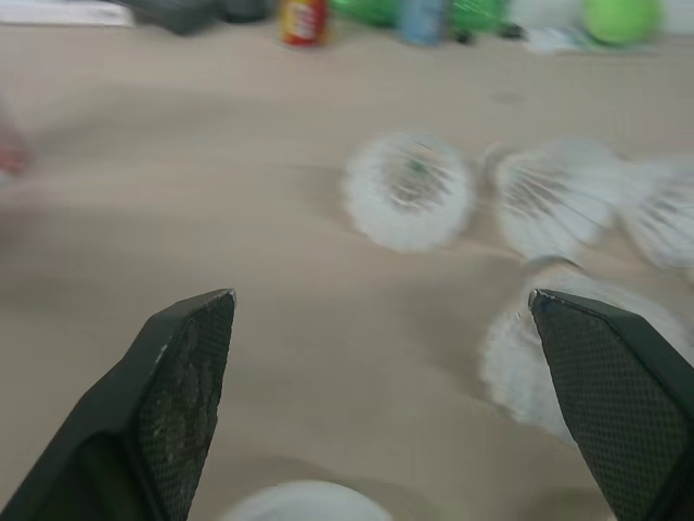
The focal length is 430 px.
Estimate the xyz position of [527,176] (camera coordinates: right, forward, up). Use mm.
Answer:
(95, 221, 45)

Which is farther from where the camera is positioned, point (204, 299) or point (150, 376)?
point (204, 299)

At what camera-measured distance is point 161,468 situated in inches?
2.43

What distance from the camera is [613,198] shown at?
22.0 cm

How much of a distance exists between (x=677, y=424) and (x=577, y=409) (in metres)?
0.024

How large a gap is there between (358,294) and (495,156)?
0.487 ft

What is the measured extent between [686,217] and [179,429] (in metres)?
0.234

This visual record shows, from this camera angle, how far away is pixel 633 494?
0.215ft

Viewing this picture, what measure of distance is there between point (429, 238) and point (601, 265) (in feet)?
0.275

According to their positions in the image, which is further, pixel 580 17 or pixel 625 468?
pixel 580 17

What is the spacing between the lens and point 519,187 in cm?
22.2

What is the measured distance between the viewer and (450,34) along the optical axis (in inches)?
18.72

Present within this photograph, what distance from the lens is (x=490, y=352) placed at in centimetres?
16.6

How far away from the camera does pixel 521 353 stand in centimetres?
16.5

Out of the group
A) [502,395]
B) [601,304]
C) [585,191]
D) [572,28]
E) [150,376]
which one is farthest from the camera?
[572,28]

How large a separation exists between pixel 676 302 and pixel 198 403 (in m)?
0.207

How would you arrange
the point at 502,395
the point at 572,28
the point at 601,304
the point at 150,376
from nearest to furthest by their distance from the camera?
the point at 150,376 < the point at 601,304 < the point at 502,395 < the point at 572,28

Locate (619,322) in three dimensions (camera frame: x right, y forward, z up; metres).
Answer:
(0.048, 0.073, -0.010)

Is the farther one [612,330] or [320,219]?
[320,219]

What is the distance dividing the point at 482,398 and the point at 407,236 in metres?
0.096

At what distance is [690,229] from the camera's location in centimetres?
19.7

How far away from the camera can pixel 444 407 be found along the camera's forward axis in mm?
150

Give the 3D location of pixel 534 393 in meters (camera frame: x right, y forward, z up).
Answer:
(0.067, 0.150, -0.047)
